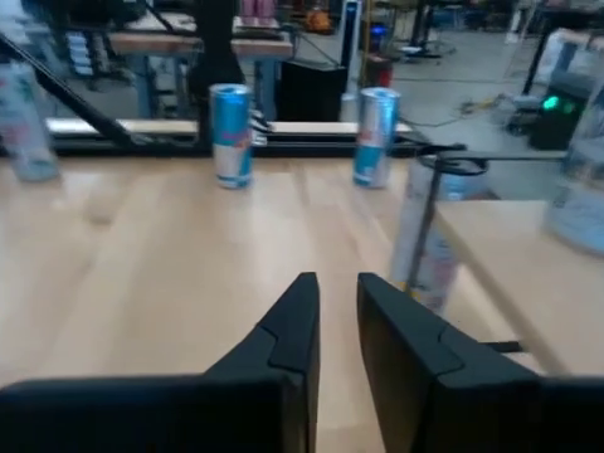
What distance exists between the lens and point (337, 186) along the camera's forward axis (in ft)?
1.99

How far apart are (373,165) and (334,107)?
2.45m

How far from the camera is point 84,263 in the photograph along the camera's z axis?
41.5 cm

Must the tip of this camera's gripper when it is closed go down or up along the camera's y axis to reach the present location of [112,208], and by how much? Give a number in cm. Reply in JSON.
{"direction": "up", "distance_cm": 4.1}

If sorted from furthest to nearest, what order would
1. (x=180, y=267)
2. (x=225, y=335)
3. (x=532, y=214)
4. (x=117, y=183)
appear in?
1. (x=117, y=183)
2. (x=180, y=267)
3. (x=225, y=335)
4. (x=532, y=214)

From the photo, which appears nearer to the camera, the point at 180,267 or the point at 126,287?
the point at 126,287

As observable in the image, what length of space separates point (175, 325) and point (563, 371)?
0.939ft

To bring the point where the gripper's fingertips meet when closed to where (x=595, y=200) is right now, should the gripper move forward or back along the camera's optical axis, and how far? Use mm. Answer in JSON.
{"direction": "forward", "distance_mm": 103}

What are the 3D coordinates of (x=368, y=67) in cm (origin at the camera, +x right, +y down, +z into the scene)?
(61.7, -148.9, 383.3)

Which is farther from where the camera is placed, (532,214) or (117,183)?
(117,183)

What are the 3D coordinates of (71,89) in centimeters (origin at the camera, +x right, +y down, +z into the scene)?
(-34.1, -20.2, 59.5)

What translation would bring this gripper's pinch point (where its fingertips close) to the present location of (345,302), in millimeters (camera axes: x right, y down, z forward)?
(32, 54, 281)

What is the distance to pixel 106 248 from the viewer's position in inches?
17.35

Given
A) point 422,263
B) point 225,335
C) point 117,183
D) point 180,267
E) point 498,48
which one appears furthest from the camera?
point 498,48

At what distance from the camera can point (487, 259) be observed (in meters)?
0.21

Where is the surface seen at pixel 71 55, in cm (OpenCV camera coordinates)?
(-106.8, -78.9, 186.3)

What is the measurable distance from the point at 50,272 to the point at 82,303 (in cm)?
6.5

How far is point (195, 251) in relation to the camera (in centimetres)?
44.6

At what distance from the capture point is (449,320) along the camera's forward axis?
37.8 centimetres

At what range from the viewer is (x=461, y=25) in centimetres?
500.6

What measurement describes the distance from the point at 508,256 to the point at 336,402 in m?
0.16

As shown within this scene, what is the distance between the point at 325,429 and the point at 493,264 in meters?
0.16

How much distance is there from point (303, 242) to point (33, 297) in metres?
0.27

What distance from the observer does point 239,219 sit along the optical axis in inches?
20.09

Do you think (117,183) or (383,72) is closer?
(117,183)

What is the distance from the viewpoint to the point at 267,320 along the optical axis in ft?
0.26

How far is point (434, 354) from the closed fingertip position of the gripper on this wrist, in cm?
4.6
